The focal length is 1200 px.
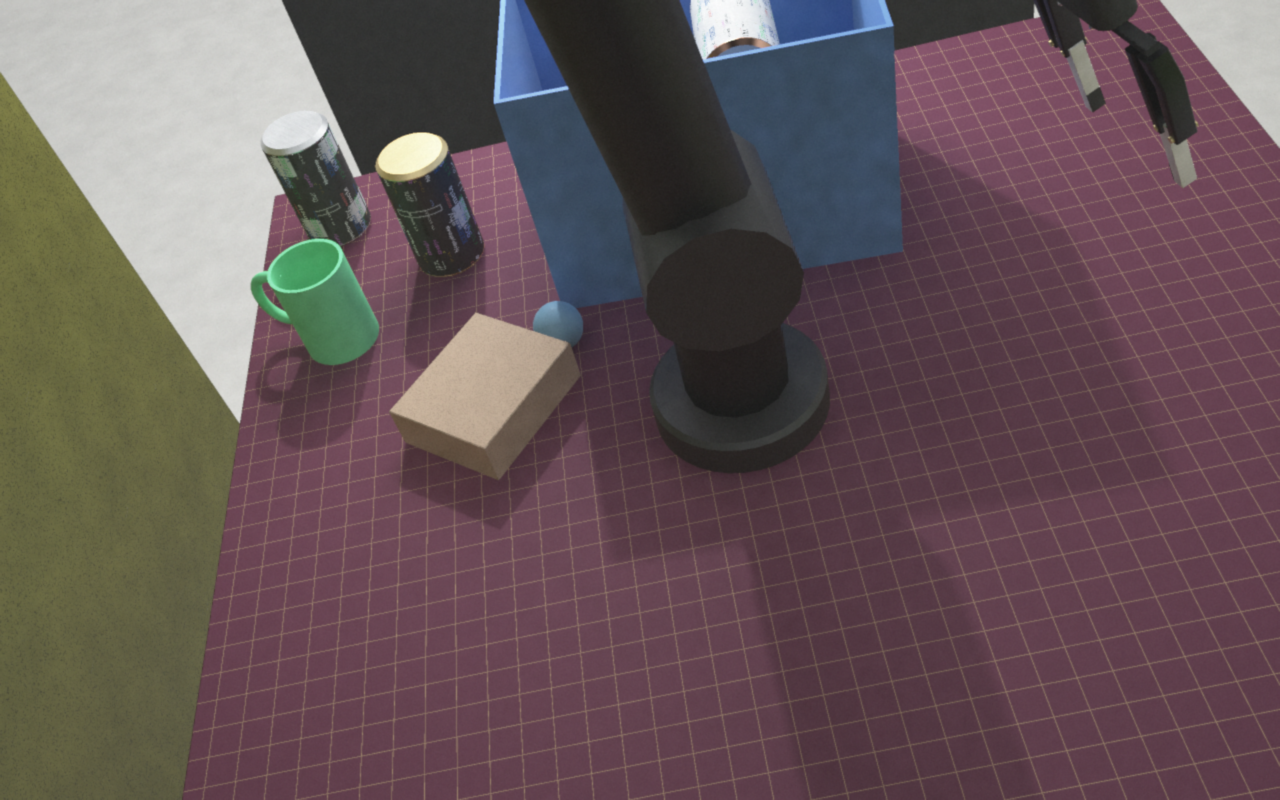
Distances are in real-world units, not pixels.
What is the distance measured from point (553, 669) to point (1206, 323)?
55.6 cm

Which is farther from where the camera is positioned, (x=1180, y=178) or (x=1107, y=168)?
(x=1107, y=168)

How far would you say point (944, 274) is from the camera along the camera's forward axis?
3.300 feet

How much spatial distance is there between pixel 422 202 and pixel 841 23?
410 mm

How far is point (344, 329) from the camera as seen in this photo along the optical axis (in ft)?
3.458

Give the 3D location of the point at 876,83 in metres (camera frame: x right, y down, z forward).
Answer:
(0.179, -0.239, 0.908)

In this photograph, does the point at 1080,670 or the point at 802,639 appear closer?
the point at 1080,670

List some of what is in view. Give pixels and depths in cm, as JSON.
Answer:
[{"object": "box", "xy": [486, 394], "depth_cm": 95.9}, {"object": "can", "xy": [430, 204], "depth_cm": 106.3}]

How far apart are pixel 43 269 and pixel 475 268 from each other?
41.6 cm

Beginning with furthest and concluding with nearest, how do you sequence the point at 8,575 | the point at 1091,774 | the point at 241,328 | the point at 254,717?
the point at 241,328 > the point at 8,575 > the point at 254,717 > the point at 1091,774

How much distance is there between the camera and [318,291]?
3.338 feet

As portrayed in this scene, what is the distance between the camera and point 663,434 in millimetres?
926

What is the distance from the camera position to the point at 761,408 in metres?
0.899

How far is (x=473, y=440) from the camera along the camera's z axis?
92.9 cm

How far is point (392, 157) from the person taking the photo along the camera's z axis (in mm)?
1061

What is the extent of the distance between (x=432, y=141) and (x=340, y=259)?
0.135 m

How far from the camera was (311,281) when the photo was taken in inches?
42.70

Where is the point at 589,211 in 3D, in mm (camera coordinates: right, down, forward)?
(-41, -155, 987)
